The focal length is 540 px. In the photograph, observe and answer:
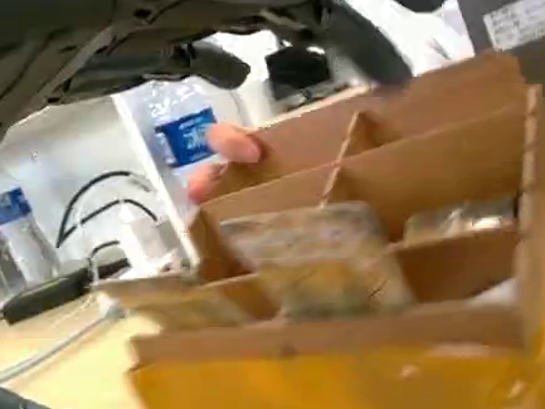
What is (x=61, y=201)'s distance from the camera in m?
0.944

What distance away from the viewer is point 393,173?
30.6cm

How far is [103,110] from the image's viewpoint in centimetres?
82.6

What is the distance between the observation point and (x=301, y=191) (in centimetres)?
33.2

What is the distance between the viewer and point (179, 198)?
1.998 ft

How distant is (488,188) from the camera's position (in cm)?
28.7

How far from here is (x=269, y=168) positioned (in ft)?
1.250

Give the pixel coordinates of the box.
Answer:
[344, 389]

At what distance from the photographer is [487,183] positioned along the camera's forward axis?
286mm

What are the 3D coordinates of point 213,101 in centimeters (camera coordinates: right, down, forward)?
(-6.1, -10.9, 58.9)

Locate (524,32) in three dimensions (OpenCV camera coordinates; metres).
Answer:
(0.183, -0.125, 0.382)
